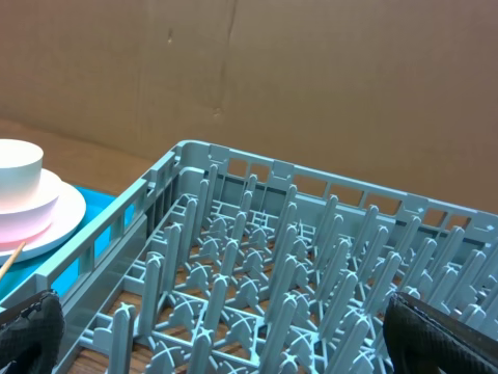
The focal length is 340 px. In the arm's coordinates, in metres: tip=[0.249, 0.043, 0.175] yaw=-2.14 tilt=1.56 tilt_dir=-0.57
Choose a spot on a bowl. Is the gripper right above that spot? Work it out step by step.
Bowl: pixel (2, 161)
Spot straight below the gripper: below the image
Gap right in the image ≈ -0.212 m
Gap up in the image ≈ 0.246 m
Image right, in the arm's axes = (cos(yaw), sin(yaw)) = (cos(-2.14), sin(-2.14)) = (-0.539, -0.842)
Image up, in the arm's axes = (-sin(yaw), cos(yaw)) = (0.842, -0.539)
Move = gap right × image right + gap up × image up = -0.212 × (-0.539, -0.842) + 0.246 × (0.842, -0.539) = (0.321, 0.046) m
Target = tip + move = (0.249, 0.043) + (0.321, 0.046) = (0.570, 0.089) m
Distance to move = √(0.321² + 0.046²) = 0.324 m
Lined up (within 0.02 m)? 0.324 ≥ 0.02, so no
